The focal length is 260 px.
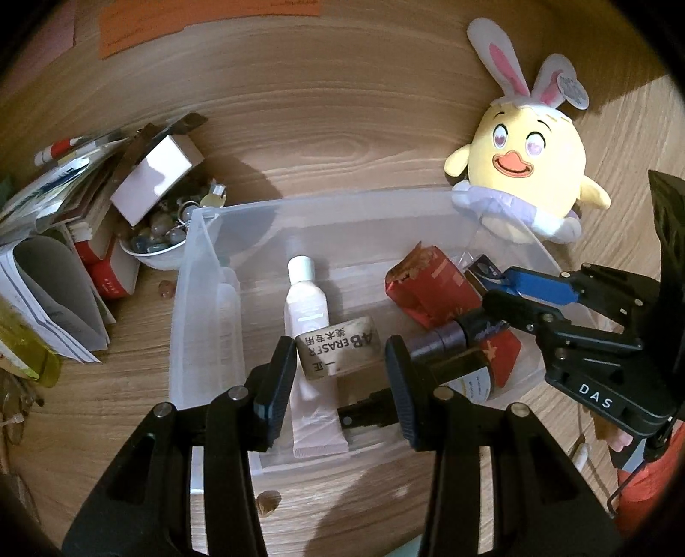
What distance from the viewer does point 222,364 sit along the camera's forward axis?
142 millimetres

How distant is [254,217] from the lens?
16.8cm

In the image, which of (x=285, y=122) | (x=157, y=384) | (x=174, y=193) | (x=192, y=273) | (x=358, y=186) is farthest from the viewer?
(x=358, y=186)

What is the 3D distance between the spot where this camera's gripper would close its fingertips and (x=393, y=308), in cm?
9.0

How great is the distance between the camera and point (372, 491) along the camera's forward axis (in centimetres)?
12.1

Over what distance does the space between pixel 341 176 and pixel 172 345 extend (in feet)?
0.848

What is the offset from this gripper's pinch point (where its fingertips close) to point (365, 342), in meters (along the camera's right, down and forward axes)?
(0.012, -0.003, -0.006)

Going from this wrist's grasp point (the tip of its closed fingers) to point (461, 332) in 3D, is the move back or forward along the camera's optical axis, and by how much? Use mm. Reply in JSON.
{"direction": "forward", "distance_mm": 30}

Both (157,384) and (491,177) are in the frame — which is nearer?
(157,384)

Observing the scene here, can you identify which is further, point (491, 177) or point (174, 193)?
point (491, 177)

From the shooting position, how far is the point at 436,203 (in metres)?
0.203

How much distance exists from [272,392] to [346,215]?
142mm

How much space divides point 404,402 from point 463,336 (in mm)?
100

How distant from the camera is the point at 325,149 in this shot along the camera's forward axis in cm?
26.1

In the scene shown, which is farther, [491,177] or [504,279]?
[491,177]

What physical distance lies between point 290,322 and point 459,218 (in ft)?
0.578

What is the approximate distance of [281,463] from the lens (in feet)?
0.419

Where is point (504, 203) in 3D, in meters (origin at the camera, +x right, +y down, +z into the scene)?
(0.159, -0.072, 0.215)

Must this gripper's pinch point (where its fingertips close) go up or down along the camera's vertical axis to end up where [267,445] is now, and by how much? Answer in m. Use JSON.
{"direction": "down", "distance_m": 0.017}

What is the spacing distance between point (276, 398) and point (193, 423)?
30 mm

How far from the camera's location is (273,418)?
0.235ft

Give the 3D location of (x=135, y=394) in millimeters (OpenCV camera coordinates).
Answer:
(-157, 89, 139)

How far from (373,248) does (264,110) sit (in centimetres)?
16.9

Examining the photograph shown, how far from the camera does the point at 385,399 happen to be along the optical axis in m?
0.132

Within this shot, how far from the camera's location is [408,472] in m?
0.130

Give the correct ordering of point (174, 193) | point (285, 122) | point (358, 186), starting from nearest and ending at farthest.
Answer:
point (174, 193)
point (285, 122)
point (358, 186)

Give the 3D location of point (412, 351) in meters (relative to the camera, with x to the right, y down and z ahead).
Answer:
(0.046, 0.049, 0.165)
